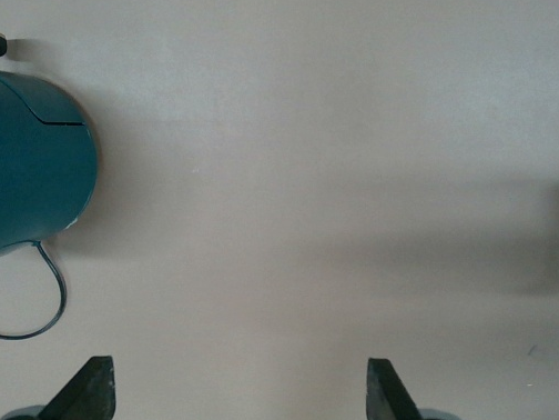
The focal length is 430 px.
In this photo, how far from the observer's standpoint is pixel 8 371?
662 mm

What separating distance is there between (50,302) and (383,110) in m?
0.565

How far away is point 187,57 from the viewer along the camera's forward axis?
580mm

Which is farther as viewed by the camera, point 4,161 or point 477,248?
point 477,248

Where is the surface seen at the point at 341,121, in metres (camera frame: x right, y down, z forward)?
(0.084, -0.120, 0.592)

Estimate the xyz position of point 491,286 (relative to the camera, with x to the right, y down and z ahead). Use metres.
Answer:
(0.309, 0.111, 0.628)

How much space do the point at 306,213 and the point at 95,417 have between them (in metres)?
0.495

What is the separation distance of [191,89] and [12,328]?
18.14 inches

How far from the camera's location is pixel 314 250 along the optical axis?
24.52 inches

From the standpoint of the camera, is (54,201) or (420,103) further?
(420,103)

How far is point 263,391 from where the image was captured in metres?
0.662

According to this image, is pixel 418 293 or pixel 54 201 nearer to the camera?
pixel 54 201

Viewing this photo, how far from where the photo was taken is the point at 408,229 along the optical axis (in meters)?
0.616

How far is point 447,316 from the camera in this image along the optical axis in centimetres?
63.7

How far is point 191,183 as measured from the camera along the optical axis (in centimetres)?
60.9

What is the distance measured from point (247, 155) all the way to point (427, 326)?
36.6 cm

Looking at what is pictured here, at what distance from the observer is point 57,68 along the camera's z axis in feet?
1.916

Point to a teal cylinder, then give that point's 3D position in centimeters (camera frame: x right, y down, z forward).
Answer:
(3,169), at (-25.8, -3.8, 39.4)
